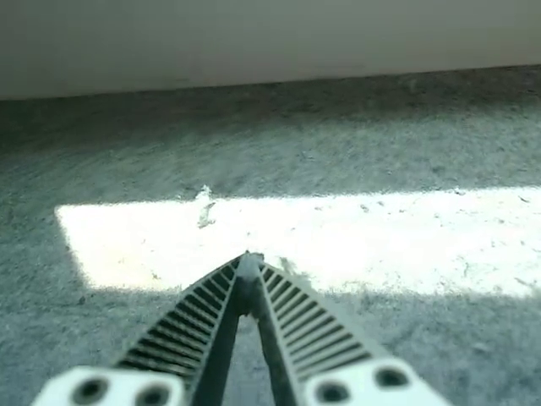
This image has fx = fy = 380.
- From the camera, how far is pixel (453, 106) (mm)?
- 377 mm from the camera.
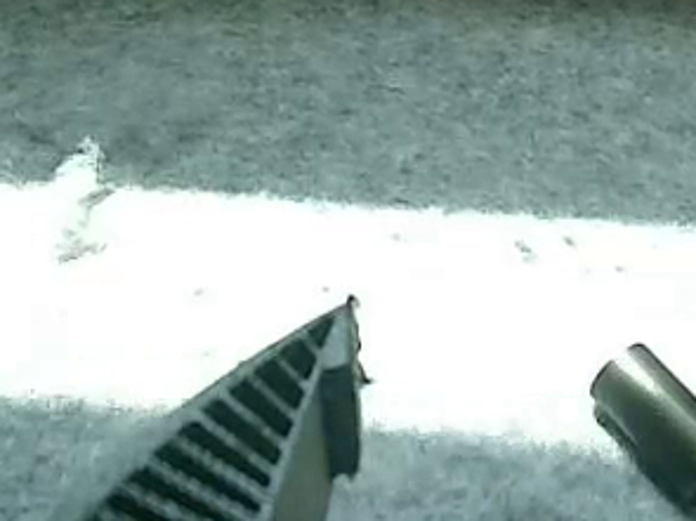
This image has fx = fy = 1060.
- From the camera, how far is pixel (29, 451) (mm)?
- 240 mm from the camera.
